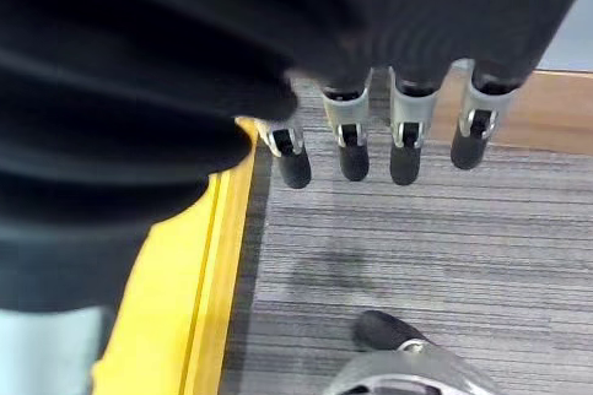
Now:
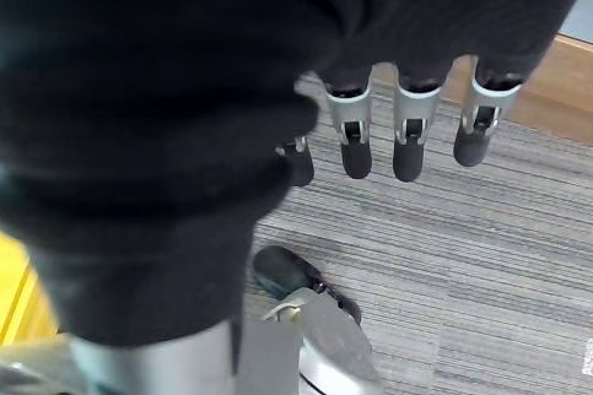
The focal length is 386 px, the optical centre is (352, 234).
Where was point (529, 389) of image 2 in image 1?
out of view
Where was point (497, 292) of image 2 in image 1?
out of view
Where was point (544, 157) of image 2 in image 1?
out of view
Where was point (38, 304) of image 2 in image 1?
out of view
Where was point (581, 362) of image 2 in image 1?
out of view
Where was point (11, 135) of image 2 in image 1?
out of view
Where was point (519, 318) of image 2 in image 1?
out of view
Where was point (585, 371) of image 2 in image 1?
out of view
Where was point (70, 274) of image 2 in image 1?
on the gripper
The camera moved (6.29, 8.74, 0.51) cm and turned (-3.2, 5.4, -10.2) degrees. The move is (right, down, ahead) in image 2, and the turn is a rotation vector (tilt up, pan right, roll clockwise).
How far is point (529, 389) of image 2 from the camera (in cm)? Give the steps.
Match in image 1: out of view, so can't triangulate
Estimated depth ≈ 60.7 cm
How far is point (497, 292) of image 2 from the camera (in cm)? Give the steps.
Match in image 1: out of view, so can't triangulate
Estimated depth ≈ 62.2 cm
